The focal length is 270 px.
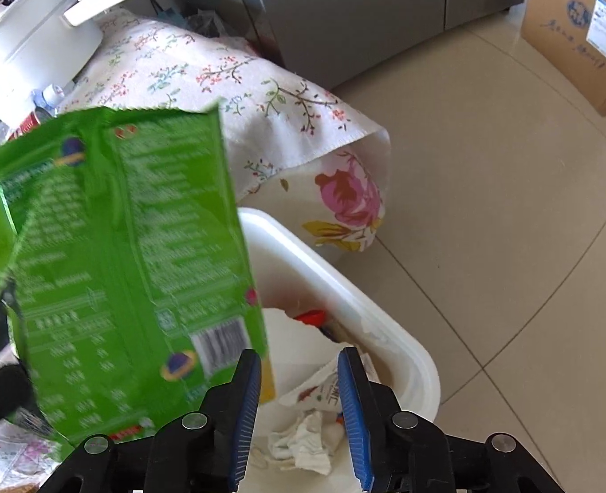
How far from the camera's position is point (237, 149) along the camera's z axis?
243mm

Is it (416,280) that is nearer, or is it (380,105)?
(416,280)

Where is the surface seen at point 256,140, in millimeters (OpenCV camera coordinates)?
(-37, -87, 246)

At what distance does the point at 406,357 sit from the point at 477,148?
48.0 cm

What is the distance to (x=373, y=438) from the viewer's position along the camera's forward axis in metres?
0.062

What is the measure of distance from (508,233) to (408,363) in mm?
376

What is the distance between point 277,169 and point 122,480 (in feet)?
0.773

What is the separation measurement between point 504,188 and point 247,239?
0.472 m

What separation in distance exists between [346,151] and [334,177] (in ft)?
0.092

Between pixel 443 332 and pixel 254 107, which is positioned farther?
pixel 443 332

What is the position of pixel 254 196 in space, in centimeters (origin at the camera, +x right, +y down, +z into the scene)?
(-4.1, -4.3, 26.4)

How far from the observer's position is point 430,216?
479 mm

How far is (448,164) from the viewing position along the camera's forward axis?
0.504 metres

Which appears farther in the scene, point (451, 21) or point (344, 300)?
point (451, 21)

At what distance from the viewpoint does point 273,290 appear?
0.328 metres

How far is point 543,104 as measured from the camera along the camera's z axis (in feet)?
1.755

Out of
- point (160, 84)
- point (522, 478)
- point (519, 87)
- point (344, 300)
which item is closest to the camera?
point (522, 478)

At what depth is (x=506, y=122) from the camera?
532mm

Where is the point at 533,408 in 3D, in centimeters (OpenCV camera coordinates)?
(37.2, 25.1, 35.3)

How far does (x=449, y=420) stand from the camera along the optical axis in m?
0.370

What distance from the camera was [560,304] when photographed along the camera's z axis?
393mm

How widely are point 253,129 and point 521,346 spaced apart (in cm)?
47.2

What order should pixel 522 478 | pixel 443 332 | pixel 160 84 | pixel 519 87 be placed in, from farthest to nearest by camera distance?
pixel 519 87 → pixel 443 332 → pixel 160 84 → pixel 522 478
